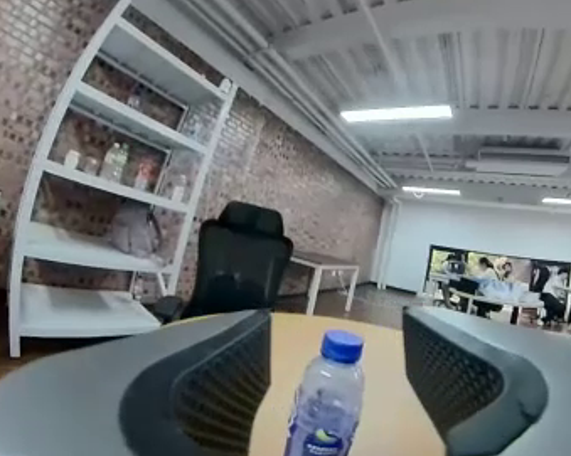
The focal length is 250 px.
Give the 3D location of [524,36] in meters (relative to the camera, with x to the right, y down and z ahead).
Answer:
(1.856, -1.482, 1.092)

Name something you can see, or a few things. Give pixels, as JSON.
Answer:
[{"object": "bottle", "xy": [317, 433]}]

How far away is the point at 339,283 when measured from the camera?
16.149ft

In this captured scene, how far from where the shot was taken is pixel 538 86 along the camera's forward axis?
59.24 inches

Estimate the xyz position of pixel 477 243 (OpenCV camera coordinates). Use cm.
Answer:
(392.6, 46.7, 442.0)

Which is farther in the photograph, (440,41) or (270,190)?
(270,190)

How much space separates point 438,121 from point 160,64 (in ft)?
9.77

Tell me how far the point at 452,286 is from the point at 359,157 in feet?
8.81

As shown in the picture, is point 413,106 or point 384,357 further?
point 413,106

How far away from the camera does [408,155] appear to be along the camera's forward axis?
4.33 metres

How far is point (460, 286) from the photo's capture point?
208.5 centimetres

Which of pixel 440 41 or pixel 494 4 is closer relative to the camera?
pixel 494 4

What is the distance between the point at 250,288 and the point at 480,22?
2194mm

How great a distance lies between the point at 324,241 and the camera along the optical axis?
14.013 ft

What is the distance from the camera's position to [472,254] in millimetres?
4241

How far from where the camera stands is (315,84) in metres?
2.98

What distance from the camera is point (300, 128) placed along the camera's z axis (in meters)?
3.26

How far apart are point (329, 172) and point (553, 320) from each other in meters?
5.28
